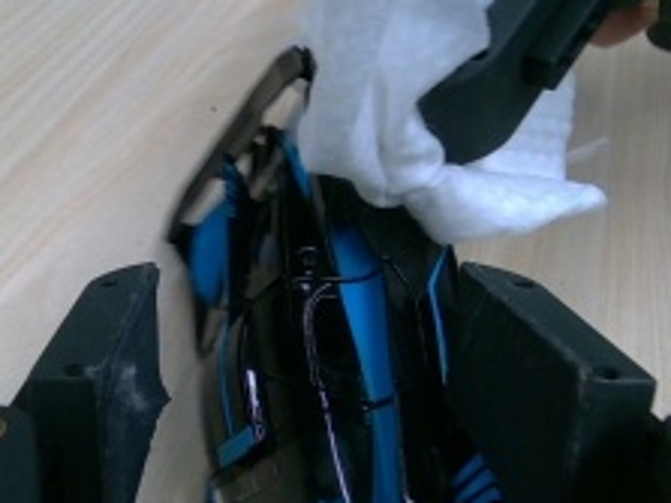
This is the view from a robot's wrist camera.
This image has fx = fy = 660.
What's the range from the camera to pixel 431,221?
Pixel 431,221 sits about 107 millimetres away.
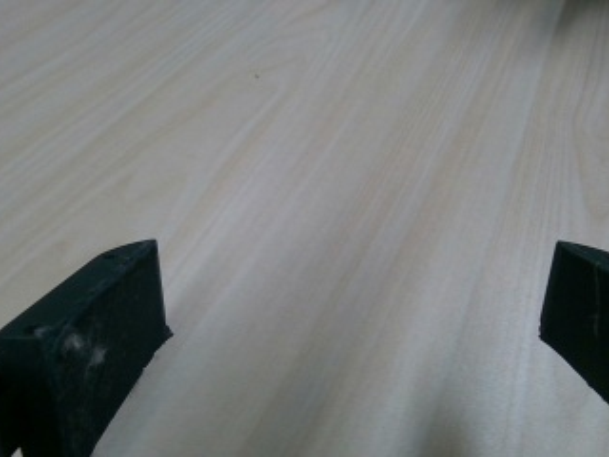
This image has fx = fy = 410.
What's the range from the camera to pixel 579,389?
Pixel 579,389 sits about 128 millimetres away.
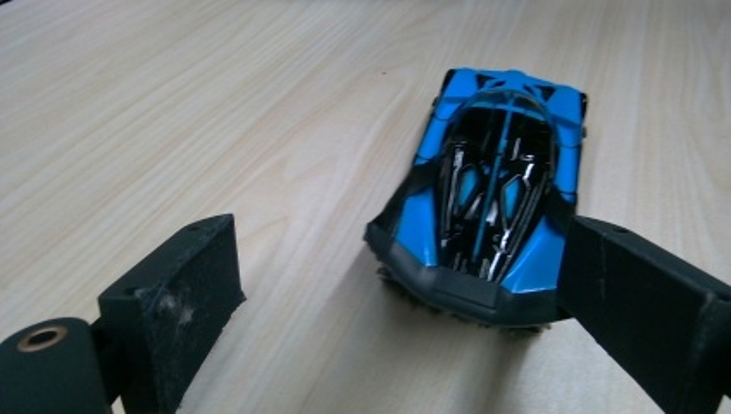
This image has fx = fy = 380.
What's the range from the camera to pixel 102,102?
Pixel 102,102 sits about 227 millimetres away.
